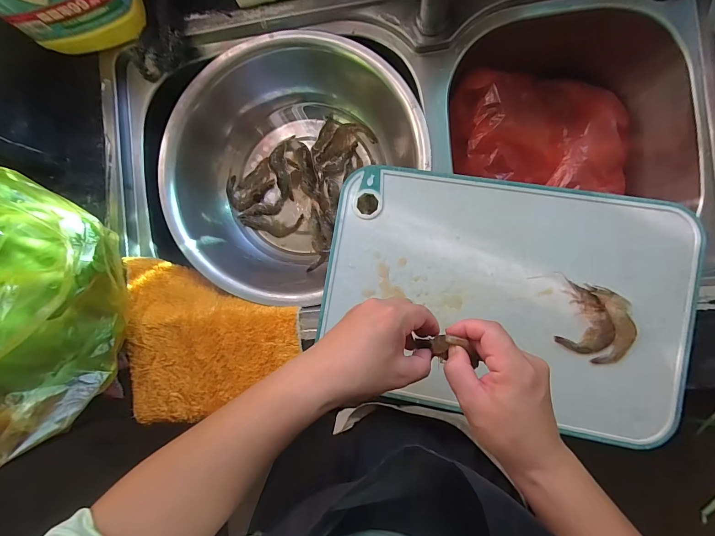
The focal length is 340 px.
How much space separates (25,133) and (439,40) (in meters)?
0.54

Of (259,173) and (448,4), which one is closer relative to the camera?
(448,4)

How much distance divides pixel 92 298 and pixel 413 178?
38.9 cm

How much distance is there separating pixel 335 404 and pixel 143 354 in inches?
12.60

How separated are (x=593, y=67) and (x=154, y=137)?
0.64m

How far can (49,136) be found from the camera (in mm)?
473

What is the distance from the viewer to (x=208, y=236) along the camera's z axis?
504 mm

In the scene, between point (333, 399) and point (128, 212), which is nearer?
point (333, 399)

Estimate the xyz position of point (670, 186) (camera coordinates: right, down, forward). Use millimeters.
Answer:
(401, -104, 441)

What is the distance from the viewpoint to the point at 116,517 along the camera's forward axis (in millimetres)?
232

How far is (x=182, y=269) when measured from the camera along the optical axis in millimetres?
485

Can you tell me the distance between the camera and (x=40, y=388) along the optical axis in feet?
1.13

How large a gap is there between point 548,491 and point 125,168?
0.60 meters

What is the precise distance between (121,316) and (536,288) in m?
0.49

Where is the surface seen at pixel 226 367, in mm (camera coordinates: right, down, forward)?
(-167, 127, 439)

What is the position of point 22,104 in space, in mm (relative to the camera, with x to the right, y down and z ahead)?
(-431, -211, 444)

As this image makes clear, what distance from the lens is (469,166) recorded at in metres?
0.48

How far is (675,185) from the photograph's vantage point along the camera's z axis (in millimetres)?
434

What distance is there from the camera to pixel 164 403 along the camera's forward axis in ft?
1.47

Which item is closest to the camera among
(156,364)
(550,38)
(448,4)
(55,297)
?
(55,297)

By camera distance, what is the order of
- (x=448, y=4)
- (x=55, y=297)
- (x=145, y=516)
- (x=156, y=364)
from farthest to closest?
(x=156, y=364), (x=448, y=4), (x=55, y=297), (x=145, y=516)

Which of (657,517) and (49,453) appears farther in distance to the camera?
(49,453)

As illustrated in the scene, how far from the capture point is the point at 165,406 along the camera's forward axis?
449 mm
